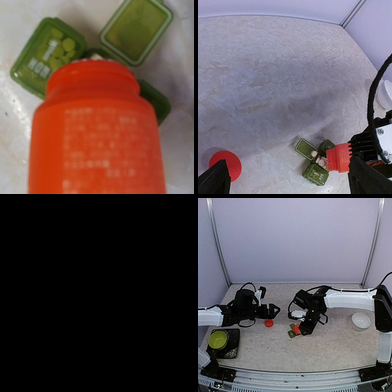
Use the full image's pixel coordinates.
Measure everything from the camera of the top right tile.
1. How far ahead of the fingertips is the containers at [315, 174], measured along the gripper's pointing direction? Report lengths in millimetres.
77 mm ahead.
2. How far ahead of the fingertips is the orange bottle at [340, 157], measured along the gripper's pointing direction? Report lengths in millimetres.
77 mm ahead.
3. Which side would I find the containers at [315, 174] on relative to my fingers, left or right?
Hmm, right.
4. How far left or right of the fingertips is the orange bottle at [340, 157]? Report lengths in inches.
It's 3 in to the right.
